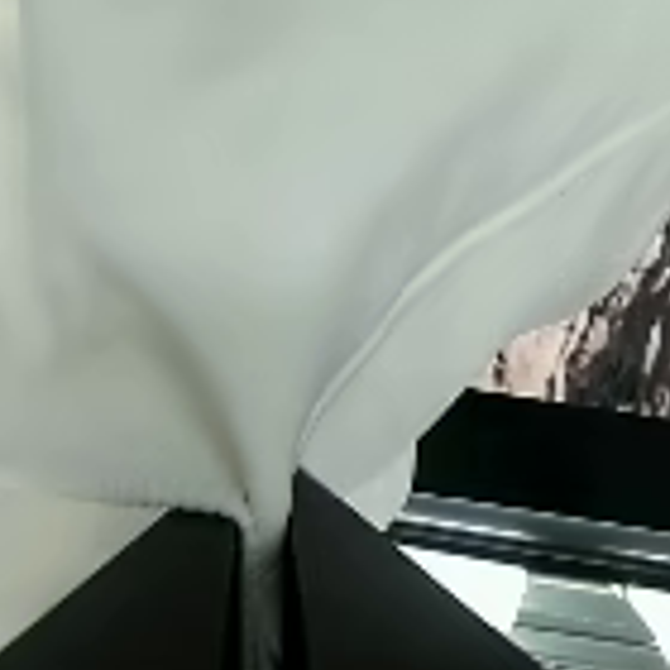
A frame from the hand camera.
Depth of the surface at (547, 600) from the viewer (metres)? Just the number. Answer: 0.417
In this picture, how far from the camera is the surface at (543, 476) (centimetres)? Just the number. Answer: 40.3
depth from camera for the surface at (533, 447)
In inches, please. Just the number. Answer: 15.7
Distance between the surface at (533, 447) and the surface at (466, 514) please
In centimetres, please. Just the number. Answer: 3.6
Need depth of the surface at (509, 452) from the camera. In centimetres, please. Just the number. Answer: 40.1
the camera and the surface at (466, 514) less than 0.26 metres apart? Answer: no
